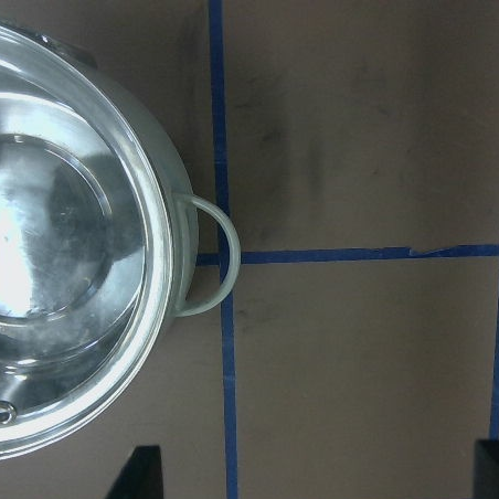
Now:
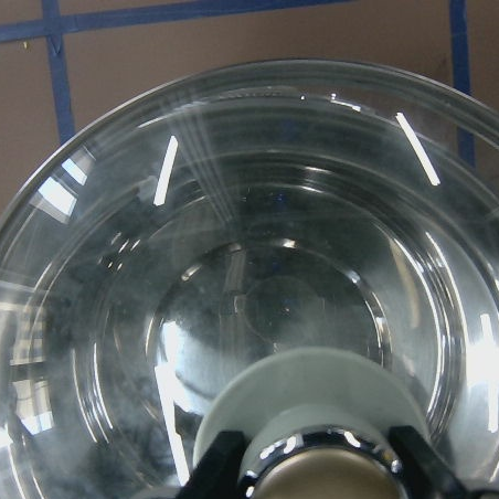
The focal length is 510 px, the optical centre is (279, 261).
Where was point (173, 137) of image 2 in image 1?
out of view
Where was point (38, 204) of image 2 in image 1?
out of view
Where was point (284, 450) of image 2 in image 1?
out of view
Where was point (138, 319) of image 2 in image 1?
out of view
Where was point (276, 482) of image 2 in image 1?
out of view
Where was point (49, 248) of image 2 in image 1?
out of view
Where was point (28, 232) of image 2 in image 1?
out of view
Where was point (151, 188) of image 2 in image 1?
out of view
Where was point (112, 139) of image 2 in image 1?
out of view
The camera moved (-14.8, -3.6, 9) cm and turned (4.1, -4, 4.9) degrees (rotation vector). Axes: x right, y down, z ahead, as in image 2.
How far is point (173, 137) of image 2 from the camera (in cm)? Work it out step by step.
Same point in image 1: out of view, so can't triangulate
Estimated depth: about 19.1 cm
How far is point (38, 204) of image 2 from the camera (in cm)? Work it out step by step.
Same point in image 1: out of view, so can't triangulate
Estimated depth: about 18.2 cm
